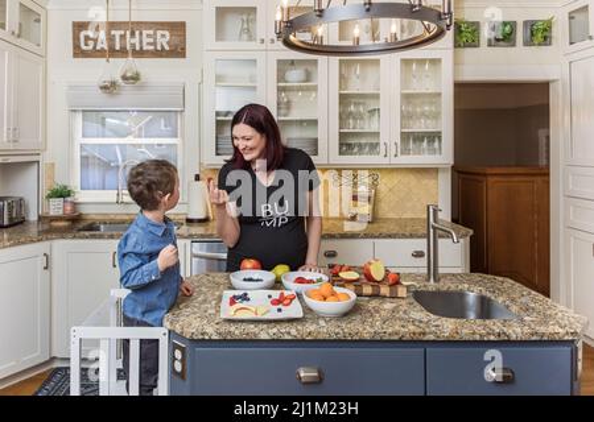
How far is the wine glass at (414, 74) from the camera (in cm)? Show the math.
Endpoints: (416, 62), (413, 89)
Physical size ~ 19.2 cm
Size in the image = sqrt((416 - 413)**2 + (89 - 62)**2) = 27 px
Focal length ~ 540 px
Distance from the camera = focal length * physical size / size in the image = 540 * 19.2 / 27 = 384.0 cm
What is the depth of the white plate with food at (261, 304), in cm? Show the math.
Endpoints: (220, 304), (301, 304)
Physical size ~ 24.0 cm
Size in the image = 301 - 220 = 81 px
Distance from the camera = focal length * physical size / size in the image = 540 * 24.0 / 81 = 160.0 cm
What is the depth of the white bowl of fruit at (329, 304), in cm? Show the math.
Endpoints: (302, 292), (353, 308)
Physical size ~ 15.2 cm
Size in the image = sqrt((353 - 302)**2 + (308 - 292)**2) = 53 px
Distance from the camera = focal length * physical size / size in the image = 540 * 15.2 / 53 = 154.9 cm
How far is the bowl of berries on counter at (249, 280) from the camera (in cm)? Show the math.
Endpoints: (229, 280), (275, 279)
Physical size ~ 16.1 cm
Size in the image = sqrt((275 - 229)**2 + (280 - 279)**2) = 46 px
Distance from the camera = focal length * physical size / size in the image = 540 * 16.1 / 46 = 189.0 cm
